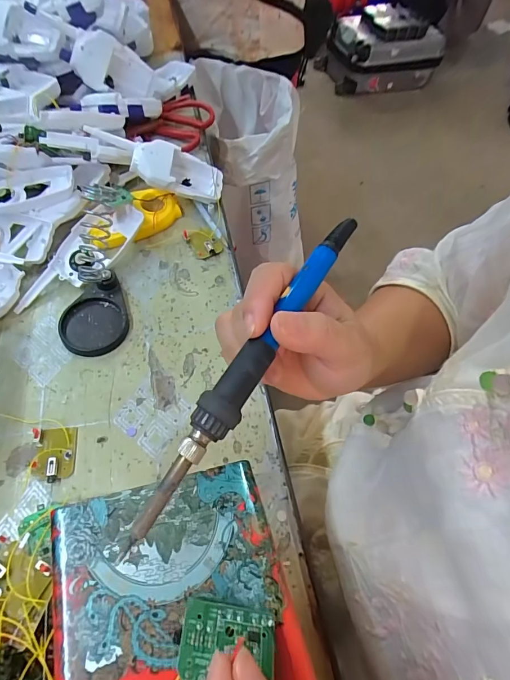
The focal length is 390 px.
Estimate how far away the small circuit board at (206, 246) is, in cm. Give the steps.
Edge pixels: (187, 244), (224, 244)
Real span ~ 4.2 cm
Span in the image = 224 - 187 = 37 px
Distance = focal length * real span / span in the image = 390 * 4.2 / 37 = 44.3 cm
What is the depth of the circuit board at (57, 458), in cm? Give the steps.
Edge pixels: (54, 428), (54, 482)
Real span ~ 4.5 cm
Span in the image = 482 - 428 = 54 px
Distance = focal length * real span / span in the image = 390 * 4.5 / 54 = 32.5 cm
